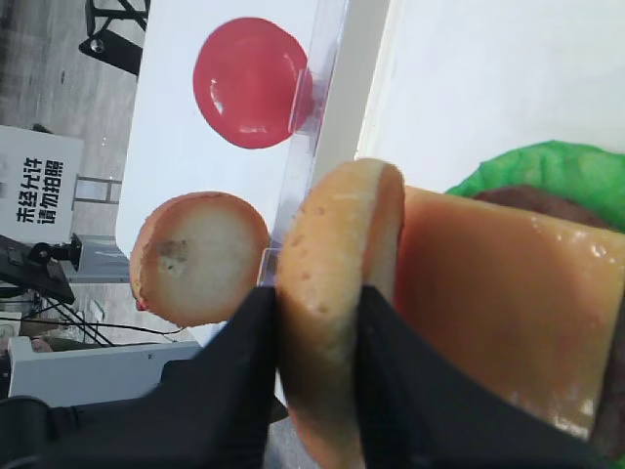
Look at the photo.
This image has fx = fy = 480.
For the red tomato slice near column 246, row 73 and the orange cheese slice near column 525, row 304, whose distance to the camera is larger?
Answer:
red tomato slice
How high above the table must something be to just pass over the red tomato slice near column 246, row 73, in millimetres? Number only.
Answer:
82
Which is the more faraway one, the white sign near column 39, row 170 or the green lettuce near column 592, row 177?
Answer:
white sign
